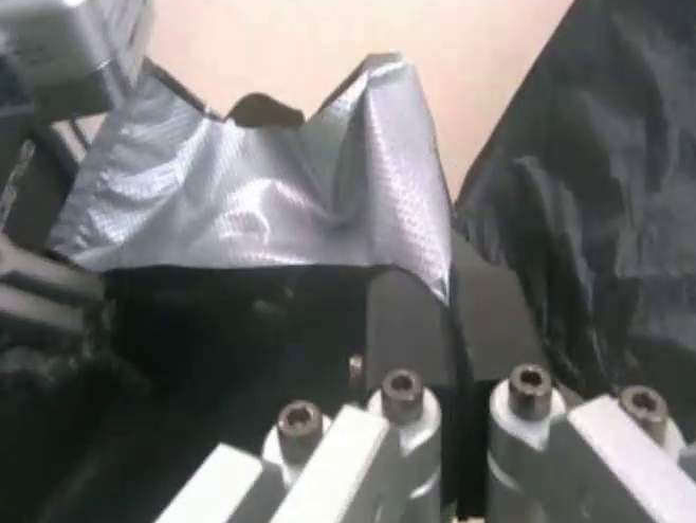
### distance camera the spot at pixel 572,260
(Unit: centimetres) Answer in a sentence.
I'd say 32.9 cm.

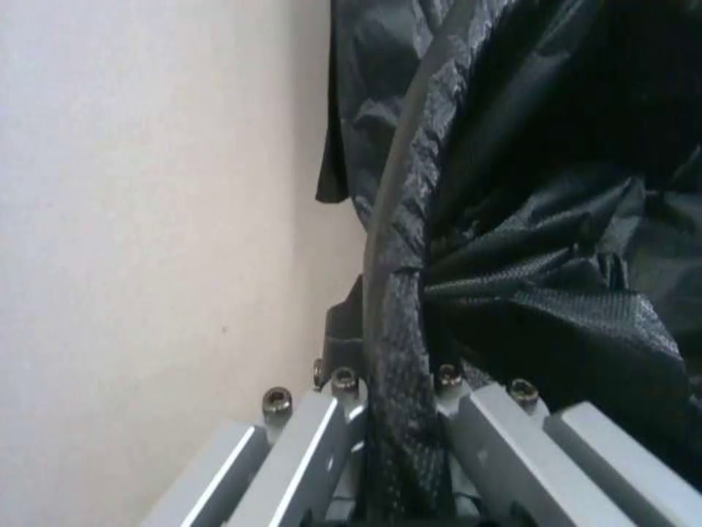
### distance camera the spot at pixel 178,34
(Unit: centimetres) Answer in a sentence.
I'd say 27.9 cm.

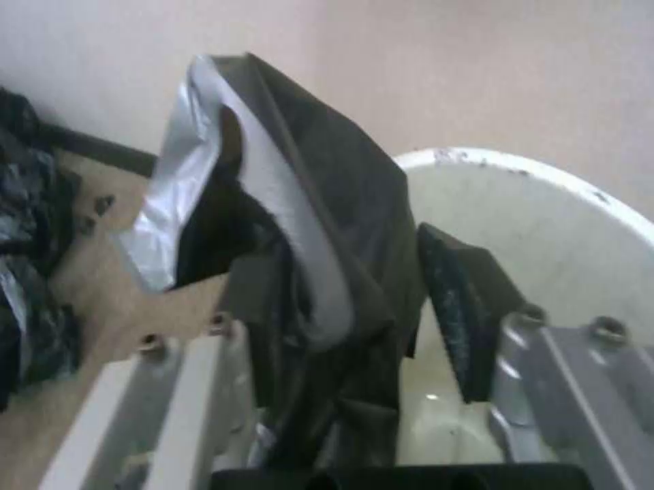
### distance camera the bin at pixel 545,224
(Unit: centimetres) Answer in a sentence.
I'd say 23.2 cm.

